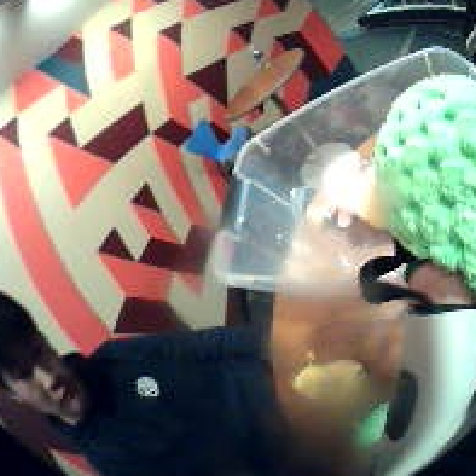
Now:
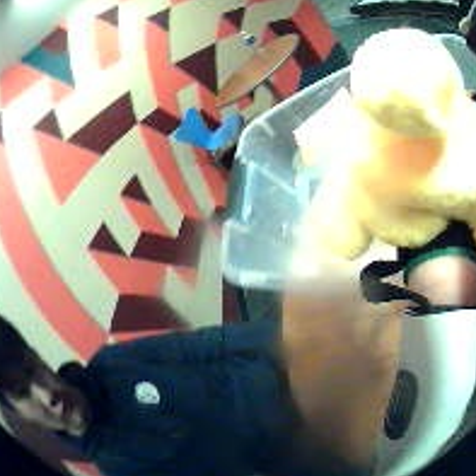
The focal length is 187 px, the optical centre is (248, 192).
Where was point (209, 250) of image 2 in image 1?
[215, 258]
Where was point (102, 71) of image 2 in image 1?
[117, 82]
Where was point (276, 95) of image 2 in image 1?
[284, 109]
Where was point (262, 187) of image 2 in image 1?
[257, 201]
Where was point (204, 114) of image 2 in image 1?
[214, 126]
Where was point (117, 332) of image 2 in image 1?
[121, 332]
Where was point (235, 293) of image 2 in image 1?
[239, 299]
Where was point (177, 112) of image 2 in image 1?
[189, 123]
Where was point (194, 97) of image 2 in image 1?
[205, 110]
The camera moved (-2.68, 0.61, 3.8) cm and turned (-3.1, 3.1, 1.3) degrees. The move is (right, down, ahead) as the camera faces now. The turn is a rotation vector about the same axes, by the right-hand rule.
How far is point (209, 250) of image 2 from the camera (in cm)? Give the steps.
Same point in image 1: (215, 258)
Lens distortion: small
Corrected for the turn = (215, 258) rotated by (3.1, -3.1, -1.3) degrees = (207, 248)
Shift in x = 207 − 209 = -2 px, too small to triangulate
Estimated depth ≈ 166.0 cm
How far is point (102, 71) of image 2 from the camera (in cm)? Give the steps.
Same point in image 1: (117, 82)
Lens distortion: too large to triangulate
Estimated depth ≈ 118.2 cm
